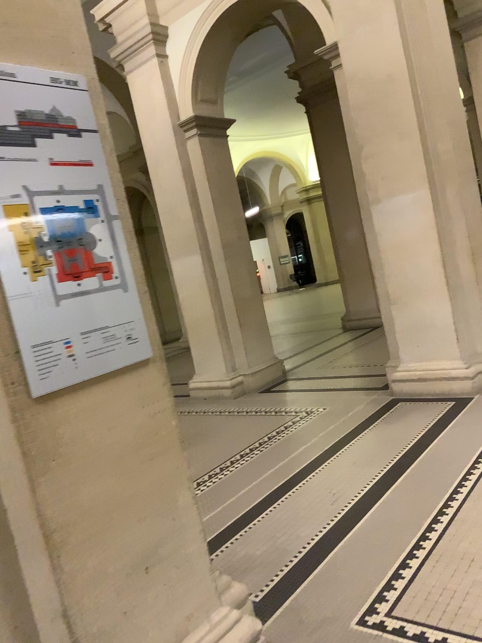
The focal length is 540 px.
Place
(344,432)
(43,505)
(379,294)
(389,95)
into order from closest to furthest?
(43,505), (344,432), (389,95), (379,294)

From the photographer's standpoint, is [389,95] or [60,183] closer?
[60,183]

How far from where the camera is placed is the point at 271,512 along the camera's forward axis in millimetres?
3074

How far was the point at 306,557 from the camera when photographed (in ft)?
8.23

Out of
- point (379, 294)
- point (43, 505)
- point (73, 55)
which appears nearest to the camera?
point (43, 505)

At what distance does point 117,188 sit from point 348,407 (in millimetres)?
3591

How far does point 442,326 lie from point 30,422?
3.84 meters

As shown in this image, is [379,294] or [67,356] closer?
[67,356]

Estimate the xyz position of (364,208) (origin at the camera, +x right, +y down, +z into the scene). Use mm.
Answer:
(1120, -955, 4824)

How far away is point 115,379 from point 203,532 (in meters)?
1.66

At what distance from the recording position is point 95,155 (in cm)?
168

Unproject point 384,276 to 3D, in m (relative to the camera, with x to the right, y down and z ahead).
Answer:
(1.29, -0.34, 4.79)

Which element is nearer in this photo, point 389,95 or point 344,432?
point 344,432

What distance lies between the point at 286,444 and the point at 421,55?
11.1 feet

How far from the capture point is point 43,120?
1539 millimetres

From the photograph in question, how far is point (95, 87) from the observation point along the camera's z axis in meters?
1.73

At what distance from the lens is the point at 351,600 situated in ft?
7.04

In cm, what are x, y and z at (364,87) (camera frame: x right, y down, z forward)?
(105, -192, 453)

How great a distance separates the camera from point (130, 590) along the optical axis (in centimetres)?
159

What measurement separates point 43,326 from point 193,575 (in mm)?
972

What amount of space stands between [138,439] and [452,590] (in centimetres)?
139

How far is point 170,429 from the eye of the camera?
5.85 ft

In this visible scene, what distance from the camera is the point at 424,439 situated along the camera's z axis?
365 cm
